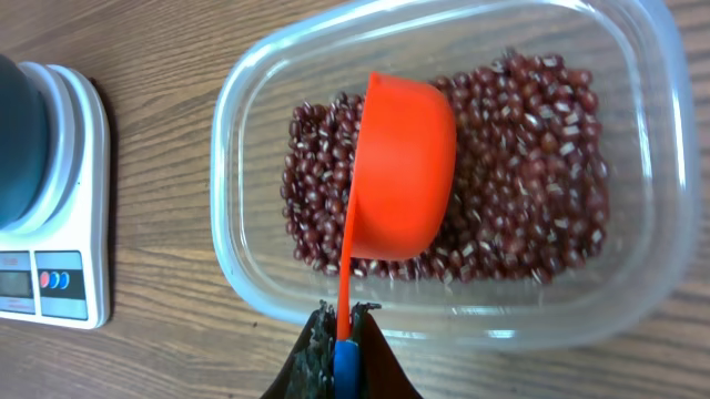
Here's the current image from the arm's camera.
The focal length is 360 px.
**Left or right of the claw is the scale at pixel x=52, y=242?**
Pretty sure it's left.

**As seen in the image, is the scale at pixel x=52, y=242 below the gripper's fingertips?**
No.

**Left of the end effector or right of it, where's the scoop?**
Right, that's it.

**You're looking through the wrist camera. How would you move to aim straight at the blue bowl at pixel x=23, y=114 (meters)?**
0.228 m to the left and 0.021 m up, then it's aligned.

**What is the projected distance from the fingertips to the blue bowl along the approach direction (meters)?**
0.175 m forward.

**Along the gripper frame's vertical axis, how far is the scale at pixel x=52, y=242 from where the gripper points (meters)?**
For the arm to point straight at the scale at pixel x=52, y=242, its up/down shift in the tool frame is 0.082 m down.

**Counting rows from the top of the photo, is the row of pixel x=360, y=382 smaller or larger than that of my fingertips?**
The row number is larger for pixel x=360, y=382.

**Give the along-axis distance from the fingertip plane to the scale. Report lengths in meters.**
Estimated 0.175 m.

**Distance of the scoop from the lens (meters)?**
Somewhere near 0.105 m.

